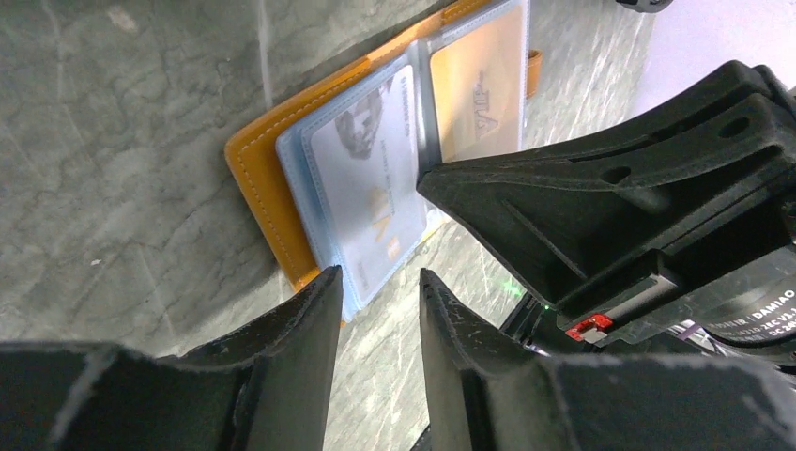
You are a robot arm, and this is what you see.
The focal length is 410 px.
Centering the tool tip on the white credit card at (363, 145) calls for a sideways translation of 0.006 m to the left.
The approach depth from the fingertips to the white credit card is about 0.033 m.
